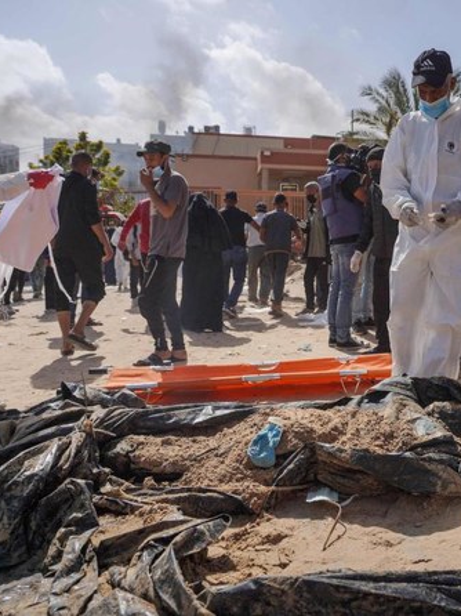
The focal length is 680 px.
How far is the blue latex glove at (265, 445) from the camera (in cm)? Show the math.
Edges: (270, 421), (259, 468)
Actual span ≈ 21.1 cm
Span in pixels = √((270 - 259)² + (468 - 421)²) = 48 px
Distance from the camera = focal length × actual span / span in pixels = 680 × 21.1 / 48 = 298.9 cm
